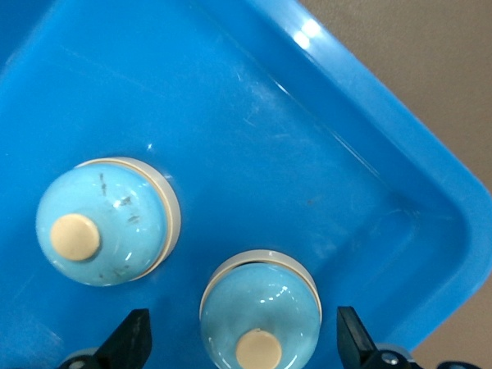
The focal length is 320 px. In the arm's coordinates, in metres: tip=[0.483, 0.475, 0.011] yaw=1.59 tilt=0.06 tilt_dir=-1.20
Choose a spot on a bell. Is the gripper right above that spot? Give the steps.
Bell: pixel (261, 327)
Where the gripper would land: (243, 313)
Error right in the picture ≈ 0.011 m
Error up in the picture ≈ 0.004 m
Picture right, in the arm's axes = (cos(yaw), sin(yaw)) = (cos(1.59), sin(1.59)) = (-0.019, 1.000)
Picture up, in the arm's axes = (-sin(yaw), cos(yaw)) = (-1.000, -0.019)
Move = error right × picture right + error up × picture up = 0.011 × (-0.019, 1.000) + 0.004 × (-1.000, -0.019) = (-0.004, 0.011) m
New position = tip + move = (0.483, 0.475) + (-0.004, 0.011) = (0.479, 0.486) m
Length of the move = √((-0.004)² + 0.011²) = 0.012 m
Lined up (within 0.02 m)? 0.012 < 0.02, so yes
